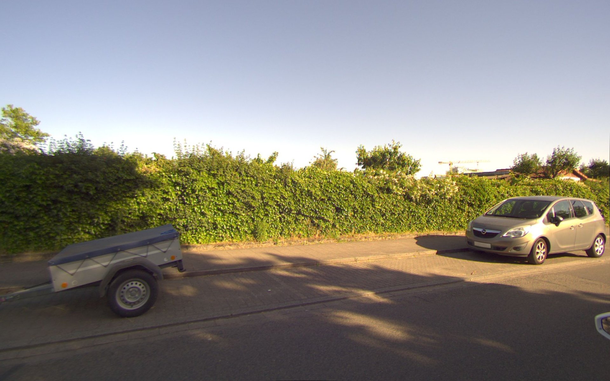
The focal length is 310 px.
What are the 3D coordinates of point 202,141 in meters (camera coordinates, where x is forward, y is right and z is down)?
(8.35, -2.80, -1.31)

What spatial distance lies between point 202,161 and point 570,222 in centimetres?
958

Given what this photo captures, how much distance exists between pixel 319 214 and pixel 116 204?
516 cm

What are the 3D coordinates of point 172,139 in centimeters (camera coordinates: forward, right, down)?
(755, -325, -123)

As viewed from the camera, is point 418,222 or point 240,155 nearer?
point 240,155

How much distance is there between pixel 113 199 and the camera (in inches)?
274

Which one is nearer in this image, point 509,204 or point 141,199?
point 141,199

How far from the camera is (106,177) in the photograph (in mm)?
6919

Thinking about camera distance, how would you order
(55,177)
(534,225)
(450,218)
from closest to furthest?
(55,177) → (534,225) → (450,218)

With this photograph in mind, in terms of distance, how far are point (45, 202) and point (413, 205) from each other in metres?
10.3

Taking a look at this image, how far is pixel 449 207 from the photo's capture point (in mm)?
11737

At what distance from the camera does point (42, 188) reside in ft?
21.2

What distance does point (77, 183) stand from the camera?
263 inches

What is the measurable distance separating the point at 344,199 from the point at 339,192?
29cm

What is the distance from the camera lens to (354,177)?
9.95 meters

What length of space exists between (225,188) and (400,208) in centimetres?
605

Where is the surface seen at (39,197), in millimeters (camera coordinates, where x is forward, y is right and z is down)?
(6447, -5523, 86)

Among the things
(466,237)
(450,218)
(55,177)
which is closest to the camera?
(55,177)

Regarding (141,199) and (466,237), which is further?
(466,237)

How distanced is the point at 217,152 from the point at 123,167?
2.22 meters

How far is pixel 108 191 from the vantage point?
691 centimetres

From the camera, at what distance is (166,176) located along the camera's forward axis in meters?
7.47

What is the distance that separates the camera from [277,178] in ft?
28.8
